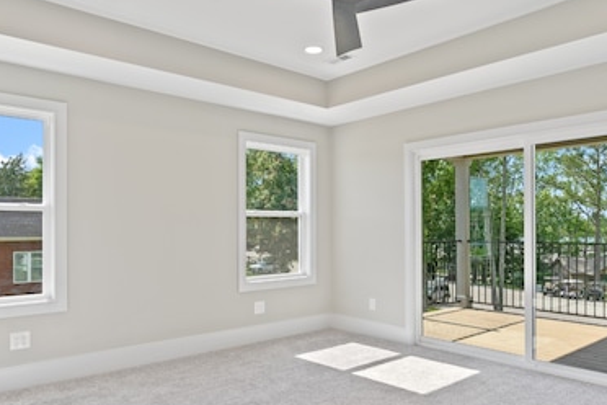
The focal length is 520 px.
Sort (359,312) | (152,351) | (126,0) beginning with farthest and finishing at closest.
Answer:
(359,312), (152,351), (126,0)

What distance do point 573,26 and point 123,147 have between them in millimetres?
3486

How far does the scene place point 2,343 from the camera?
374 cm

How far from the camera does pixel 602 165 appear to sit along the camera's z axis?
12.7ft

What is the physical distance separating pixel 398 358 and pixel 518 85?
254 cm

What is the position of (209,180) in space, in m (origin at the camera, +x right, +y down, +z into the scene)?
(-0.88, -0.20, 4.93)

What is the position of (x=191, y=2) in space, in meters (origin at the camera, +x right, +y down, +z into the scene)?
(-0.75, -1.34, 3.59)

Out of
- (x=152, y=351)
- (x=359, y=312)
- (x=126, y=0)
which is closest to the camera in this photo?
(x=126, y=0)

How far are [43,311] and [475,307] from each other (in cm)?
372

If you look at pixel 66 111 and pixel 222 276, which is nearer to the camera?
pixel 66 111

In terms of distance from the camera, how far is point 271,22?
392 cm

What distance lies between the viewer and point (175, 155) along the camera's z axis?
4.70 meters

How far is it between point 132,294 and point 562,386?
11.4 feet

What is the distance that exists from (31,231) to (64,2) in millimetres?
1672

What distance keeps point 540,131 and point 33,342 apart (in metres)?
4.24

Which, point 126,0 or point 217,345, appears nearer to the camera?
point 126,0

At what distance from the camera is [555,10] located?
11.4 ft

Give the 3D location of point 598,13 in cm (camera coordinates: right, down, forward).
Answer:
(187, -119, 328)

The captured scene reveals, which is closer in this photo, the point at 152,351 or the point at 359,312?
the point at 152,351

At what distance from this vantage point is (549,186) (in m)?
4.18

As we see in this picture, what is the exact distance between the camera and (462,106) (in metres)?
4.69

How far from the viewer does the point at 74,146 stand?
13.5 feet

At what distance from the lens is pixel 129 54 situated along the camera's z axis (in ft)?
12.8
